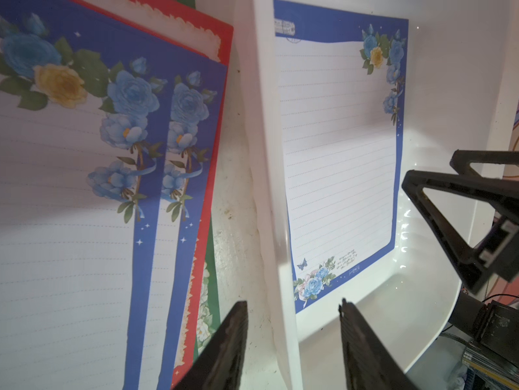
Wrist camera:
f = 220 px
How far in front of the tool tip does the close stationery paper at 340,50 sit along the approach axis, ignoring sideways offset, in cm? The close stationery paper at 340,50: 14.9cm.
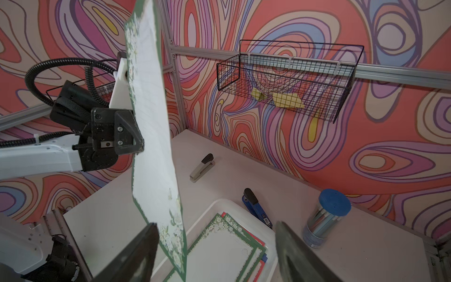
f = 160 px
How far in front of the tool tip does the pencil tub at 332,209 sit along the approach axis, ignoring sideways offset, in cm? The pencil tub at 332,209: 22.4cm.
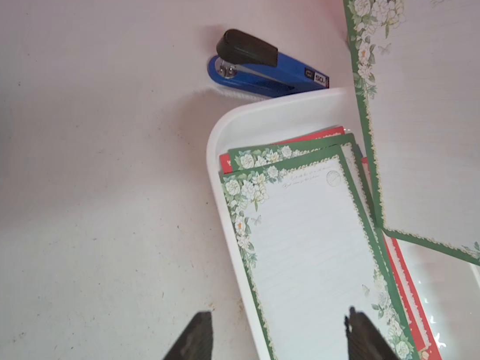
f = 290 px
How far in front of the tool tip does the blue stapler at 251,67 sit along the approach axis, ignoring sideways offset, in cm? The blue stapler at 251,67: 28.6cm.
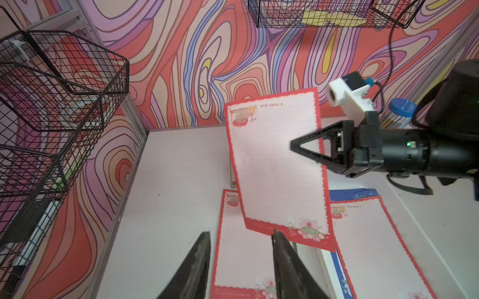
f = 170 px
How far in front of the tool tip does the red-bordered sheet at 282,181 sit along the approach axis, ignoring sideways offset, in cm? The red-bordered sheet at 282,181: 17.0cm.
